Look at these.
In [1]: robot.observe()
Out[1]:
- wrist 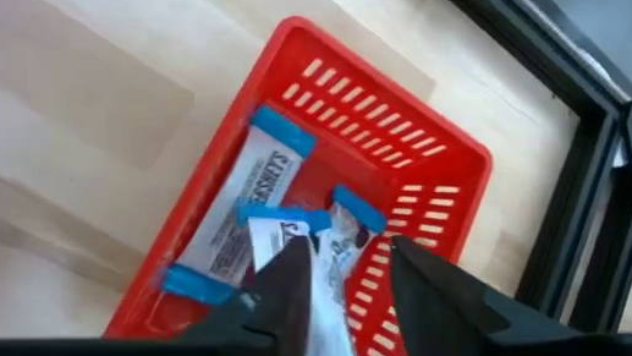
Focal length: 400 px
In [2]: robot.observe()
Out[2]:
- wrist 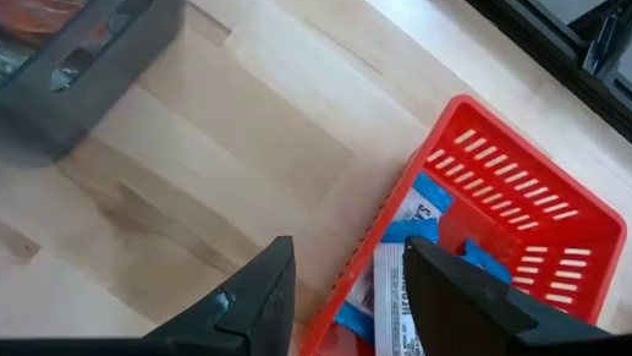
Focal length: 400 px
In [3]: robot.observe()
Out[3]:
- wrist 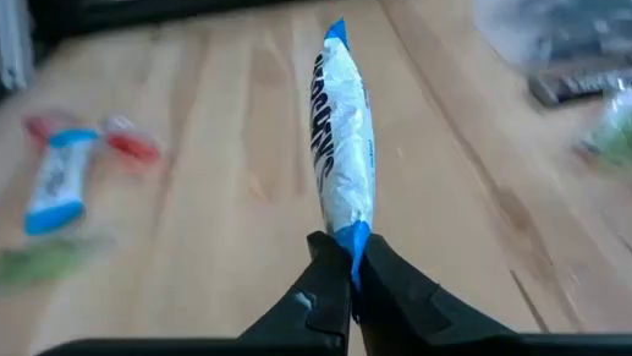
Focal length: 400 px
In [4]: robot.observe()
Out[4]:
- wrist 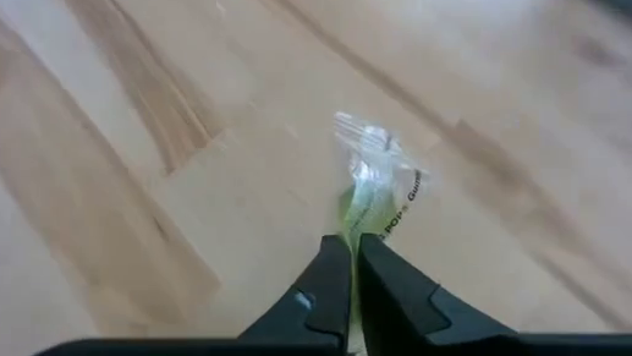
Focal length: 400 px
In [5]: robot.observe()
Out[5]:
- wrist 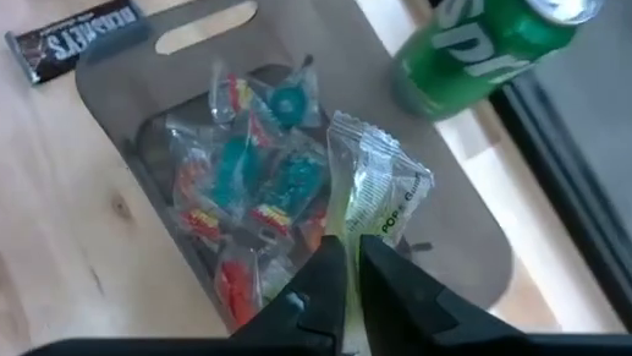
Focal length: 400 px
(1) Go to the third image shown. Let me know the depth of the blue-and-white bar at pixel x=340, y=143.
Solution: Around 106 mm.
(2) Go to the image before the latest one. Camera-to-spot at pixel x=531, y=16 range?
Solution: The spot at pixel x=531, y=16 sits about 170 mm away.
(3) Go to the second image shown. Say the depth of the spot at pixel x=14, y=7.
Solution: The depth is 183 mm.
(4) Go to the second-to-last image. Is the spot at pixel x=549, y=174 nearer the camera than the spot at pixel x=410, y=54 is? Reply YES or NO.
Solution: YES.
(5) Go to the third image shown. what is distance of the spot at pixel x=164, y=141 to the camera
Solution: 292 mm.
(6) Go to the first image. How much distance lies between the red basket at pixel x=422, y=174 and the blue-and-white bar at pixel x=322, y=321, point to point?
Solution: The distance is about 92 mm.
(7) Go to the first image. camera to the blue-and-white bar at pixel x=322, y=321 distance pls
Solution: 170 mm from the camera.
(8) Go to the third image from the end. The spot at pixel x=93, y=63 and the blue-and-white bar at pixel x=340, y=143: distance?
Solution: About 414 mm apart.
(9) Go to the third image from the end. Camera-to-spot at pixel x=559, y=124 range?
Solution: I'd estimate 249 mm.
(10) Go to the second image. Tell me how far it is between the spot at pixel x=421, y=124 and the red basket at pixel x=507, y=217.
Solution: Just about 75 mm.
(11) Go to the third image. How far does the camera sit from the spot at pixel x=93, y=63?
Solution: Roughly 423 mm from the viewpoint.
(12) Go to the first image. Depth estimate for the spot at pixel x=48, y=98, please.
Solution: 172 mm, roughly.
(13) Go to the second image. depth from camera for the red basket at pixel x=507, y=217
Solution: That's 232 mm.
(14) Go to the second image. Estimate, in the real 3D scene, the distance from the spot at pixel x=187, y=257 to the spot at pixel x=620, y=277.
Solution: roughly 273 mm
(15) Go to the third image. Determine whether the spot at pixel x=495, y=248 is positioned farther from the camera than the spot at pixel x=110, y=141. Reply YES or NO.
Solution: NO.
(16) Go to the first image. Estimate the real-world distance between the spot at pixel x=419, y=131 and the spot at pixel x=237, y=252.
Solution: I'd say 102 mm.
